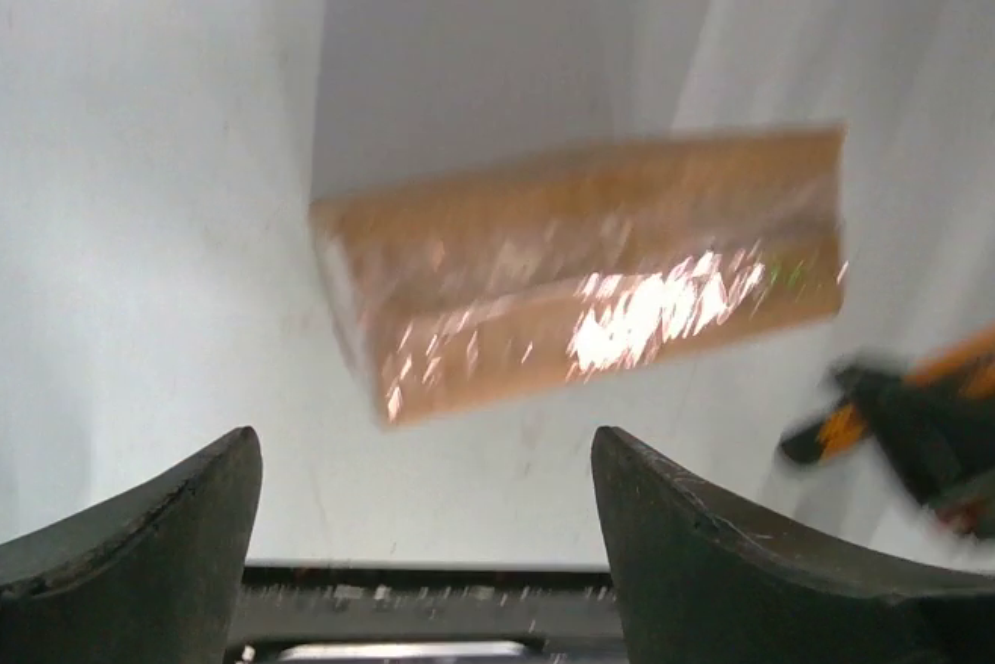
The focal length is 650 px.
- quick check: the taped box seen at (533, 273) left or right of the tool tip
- The taped box seen at (533, 273) is positioned to the gripper's right.
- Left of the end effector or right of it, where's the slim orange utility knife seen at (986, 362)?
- The lateral correction needed for the slim orange utility knife seen at (986, 362) is to the right.
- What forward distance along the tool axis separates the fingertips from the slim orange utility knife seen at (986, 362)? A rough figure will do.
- Measured along the approach axis, the fingertips are short of the slim orange utility knife seen at (986, 362) by 11 centimetres.
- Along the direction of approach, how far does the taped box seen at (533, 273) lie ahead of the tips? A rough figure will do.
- In the pointing direction, the distance still to close between the jaws and the taped box seen at (533, 273) is 9 centimetres.
